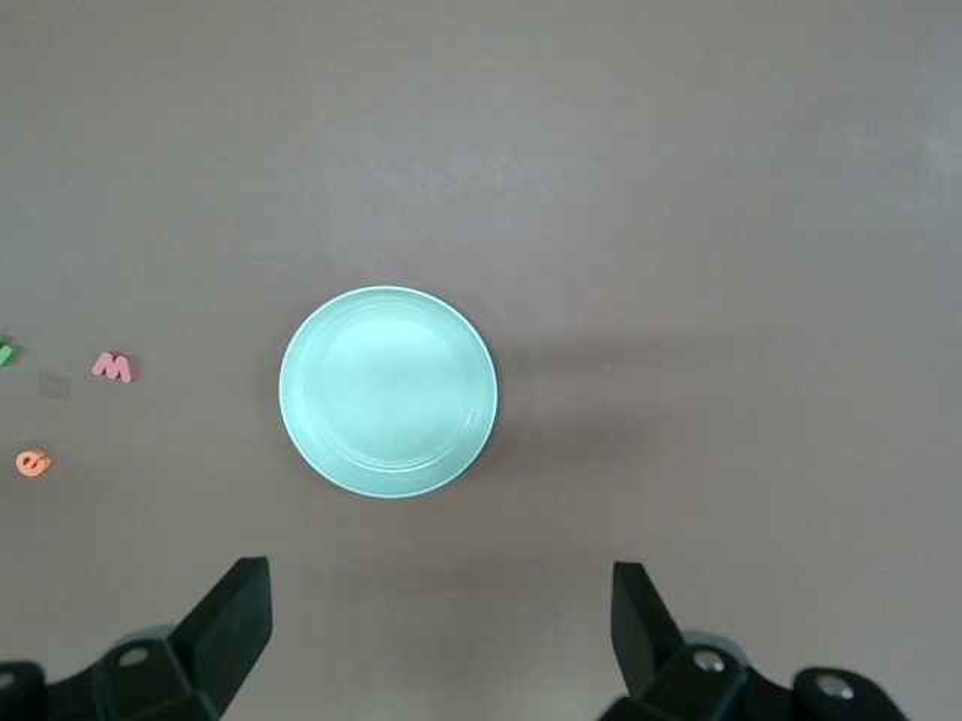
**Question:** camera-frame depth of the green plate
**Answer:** roughly 55.2 cm

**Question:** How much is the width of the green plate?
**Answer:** roughly 20.0 cm

